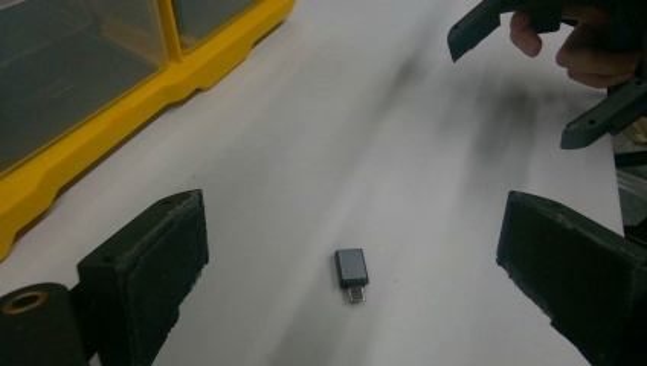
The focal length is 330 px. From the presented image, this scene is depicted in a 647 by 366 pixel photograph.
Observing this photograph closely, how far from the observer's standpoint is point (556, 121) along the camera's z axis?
10.95 inches

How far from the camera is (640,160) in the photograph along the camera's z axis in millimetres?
1085

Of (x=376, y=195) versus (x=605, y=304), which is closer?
(x=605, y=304)

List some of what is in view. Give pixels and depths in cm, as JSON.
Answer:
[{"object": "small grey adapter", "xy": [353, 270], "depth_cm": 16.7}]

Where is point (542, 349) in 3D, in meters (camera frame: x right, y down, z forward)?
(0.112, 0.085, 0.167)

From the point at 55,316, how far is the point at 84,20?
145mm

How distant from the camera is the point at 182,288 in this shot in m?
0.081

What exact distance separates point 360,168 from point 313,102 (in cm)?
6.6

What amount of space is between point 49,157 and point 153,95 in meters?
0.063

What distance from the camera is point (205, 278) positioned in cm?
16.1

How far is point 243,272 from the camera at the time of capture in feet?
0.544

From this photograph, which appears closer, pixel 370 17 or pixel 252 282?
pixel 252 282

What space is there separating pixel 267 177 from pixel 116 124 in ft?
0.283

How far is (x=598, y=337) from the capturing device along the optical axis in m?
0.066

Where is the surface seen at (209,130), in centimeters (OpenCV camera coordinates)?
(-7.4, -3.4, 21.5)

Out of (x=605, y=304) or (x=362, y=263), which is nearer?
(x=605, y=304)

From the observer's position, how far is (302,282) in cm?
16.8

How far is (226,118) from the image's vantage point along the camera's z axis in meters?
0.224
